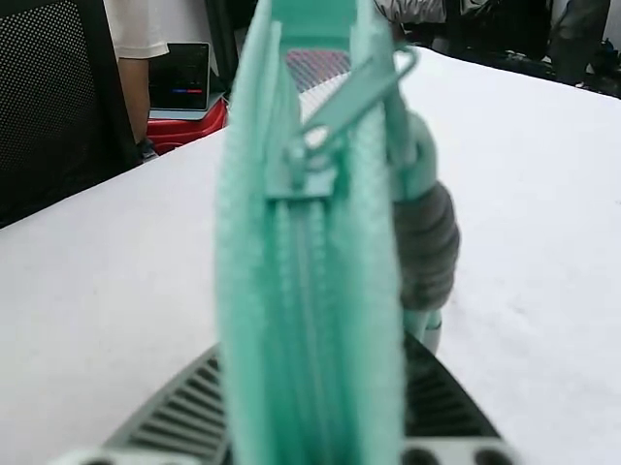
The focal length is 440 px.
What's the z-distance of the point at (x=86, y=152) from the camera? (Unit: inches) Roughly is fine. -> 22 in.
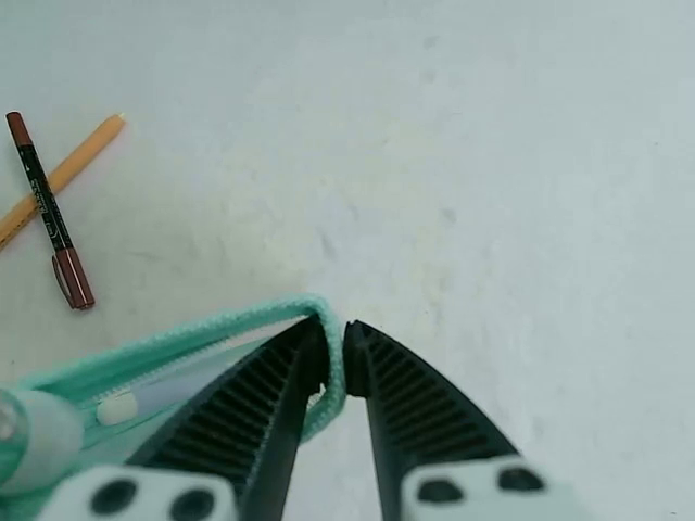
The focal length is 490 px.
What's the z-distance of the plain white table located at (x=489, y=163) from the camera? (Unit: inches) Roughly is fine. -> 13 in.
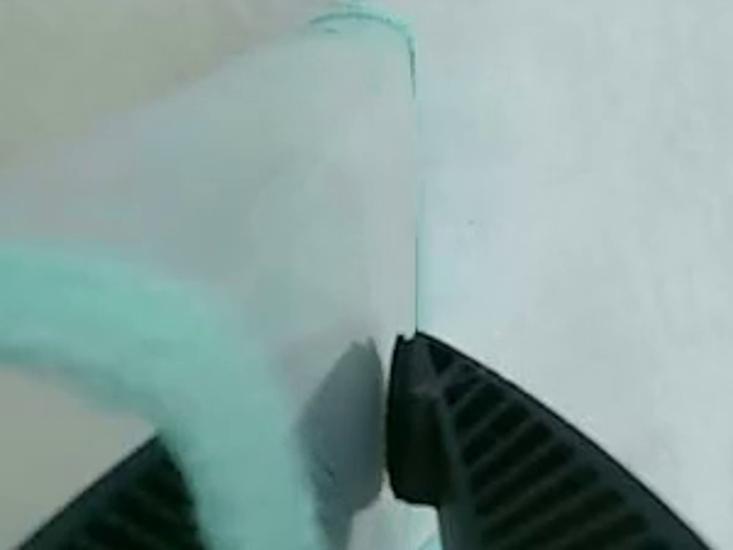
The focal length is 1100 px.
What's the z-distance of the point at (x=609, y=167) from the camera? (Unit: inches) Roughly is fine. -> 11 in.
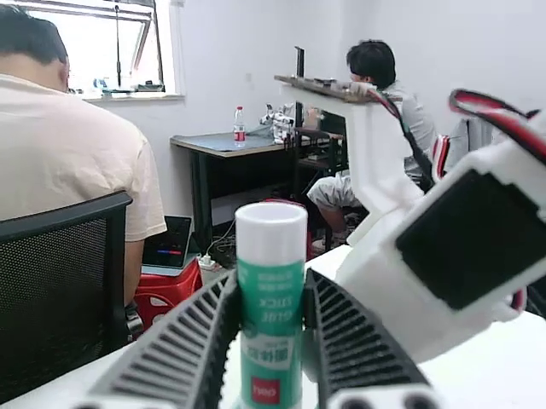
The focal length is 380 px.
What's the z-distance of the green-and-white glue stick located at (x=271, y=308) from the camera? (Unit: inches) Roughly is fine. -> 4 in.
